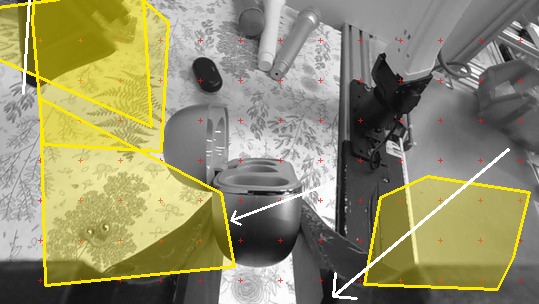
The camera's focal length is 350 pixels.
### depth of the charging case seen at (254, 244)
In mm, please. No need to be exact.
99mm.

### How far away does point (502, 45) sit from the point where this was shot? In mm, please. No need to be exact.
1216mm.

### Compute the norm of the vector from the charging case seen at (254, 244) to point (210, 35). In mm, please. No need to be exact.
600mm.

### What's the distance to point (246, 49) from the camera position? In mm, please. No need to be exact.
657mm.

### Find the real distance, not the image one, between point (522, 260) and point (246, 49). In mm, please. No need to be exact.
631mm.

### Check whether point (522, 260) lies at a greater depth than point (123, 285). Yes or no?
Yes.

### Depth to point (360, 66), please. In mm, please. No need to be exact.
775mm.

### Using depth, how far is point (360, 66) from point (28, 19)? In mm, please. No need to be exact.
658mm.

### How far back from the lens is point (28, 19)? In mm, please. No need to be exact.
235mm.

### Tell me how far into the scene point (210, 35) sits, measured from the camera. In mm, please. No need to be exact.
639mm.

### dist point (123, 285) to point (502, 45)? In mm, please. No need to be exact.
1484mm.

